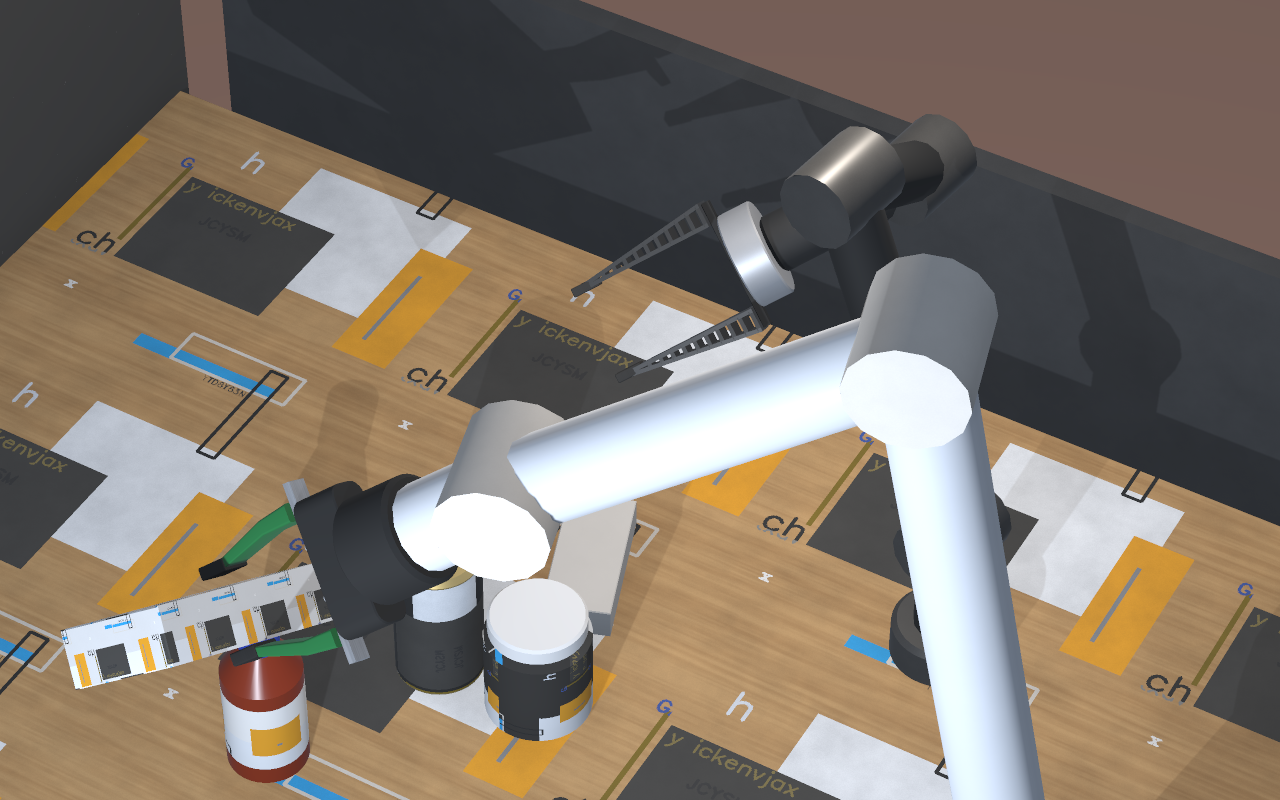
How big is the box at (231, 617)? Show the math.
Physical span ≈ 17.9 cm
Endpoints: (68, 661), (322, 593)
Apparent span = √((322 - 68)² + (661 - 593)²) = 263 px
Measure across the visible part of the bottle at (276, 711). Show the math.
Physical span ≈ 5.8 cm
Endpoints: (223, 716), (306, 709)
Apparent span = √((306 - 223)² + (716 - 709)²) = 83 px
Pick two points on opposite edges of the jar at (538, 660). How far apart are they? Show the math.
Physical span ≈ 7.8 cm
Endpoints: (483, 660), (592, 660)
Apparent span = 592 - 483 = 109 px
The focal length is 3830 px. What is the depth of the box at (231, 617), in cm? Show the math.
Depth = focal length · physical span / apparent span = 3830 · 17.9 / 263 = 260.7 cm
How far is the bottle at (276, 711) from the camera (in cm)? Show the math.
Depth = focal length · physical span / apparent span = 3830 · 5.8 / 83 = 267.6 cm
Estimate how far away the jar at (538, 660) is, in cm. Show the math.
Depth = focal length · physical span / apparent span = 3830 · 7.8 / 109 = 274.1 cm
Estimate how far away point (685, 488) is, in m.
2.955
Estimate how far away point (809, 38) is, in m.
4.412
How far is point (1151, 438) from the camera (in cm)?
308.5
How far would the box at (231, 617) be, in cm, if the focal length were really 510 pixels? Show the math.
Depth = focal length · physical span / apparent span = 510 · 17.9 / 263 = 34.7 cm
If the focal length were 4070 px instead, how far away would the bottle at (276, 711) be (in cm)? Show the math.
Depth = focal length · physical span / apparent span = 4070 · 5.8 / 83 = 284.4 cm
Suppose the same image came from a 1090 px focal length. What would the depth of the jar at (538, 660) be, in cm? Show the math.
Depth = focal length · physical span / apparent span = 1090 · 7.8 / 109 = 78.0 cm
